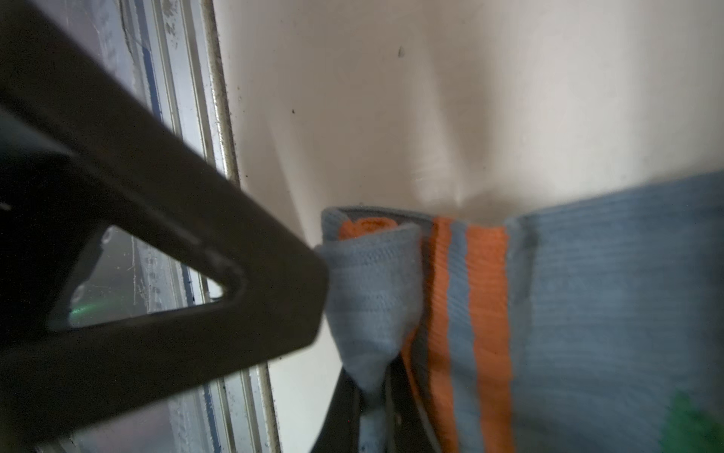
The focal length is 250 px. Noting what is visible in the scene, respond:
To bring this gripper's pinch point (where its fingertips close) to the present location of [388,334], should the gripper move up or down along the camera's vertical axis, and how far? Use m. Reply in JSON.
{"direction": "up", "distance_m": 0.020}

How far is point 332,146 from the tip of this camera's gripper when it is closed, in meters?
0.082

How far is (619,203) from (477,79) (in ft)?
0.160

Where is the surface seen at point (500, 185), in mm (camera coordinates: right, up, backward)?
(41, 10, -79)

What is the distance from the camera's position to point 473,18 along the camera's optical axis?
77 millimetres

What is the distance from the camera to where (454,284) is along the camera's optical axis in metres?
0.079

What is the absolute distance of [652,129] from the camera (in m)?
0.061

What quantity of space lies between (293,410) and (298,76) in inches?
6.39

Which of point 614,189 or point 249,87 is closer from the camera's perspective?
point 614,189

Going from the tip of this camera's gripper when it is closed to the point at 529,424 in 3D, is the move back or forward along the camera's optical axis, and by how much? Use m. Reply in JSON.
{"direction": "back", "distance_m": 0.019}

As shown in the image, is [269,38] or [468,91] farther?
[269,38]

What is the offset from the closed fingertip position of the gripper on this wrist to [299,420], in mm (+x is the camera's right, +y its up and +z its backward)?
(-38, -54, -46)

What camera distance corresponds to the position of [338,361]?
0.397ft

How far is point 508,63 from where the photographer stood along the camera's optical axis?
74 mm

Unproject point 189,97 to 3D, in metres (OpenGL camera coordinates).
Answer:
(-0.106, 0.067, -0.149)

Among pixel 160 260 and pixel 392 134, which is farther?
pixel 160 260

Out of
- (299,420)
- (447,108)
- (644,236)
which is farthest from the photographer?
(299,420)

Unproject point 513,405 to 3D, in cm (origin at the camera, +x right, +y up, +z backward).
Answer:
(4.3, -5.2, -7.7)

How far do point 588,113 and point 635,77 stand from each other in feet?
0.036

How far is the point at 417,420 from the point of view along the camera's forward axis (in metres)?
0.063

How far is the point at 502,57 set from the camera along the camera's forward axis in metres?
0.074

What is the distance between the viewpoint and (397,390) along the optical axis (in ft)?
0.236

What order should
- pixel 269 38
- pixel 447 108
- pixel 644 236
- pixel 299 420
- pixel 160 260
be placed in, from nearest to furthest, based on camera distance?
pixel 644 236 → pixel 447 108 → pixel 269 38 → pixel 299 420 → pixel 160 260

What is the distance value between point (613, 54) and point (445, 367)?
0.305 feet

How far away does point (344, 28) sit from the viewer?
9.8cm

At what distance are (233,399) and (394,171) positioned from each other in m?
0.177

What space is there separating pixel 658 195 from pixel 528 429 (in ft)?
0.228
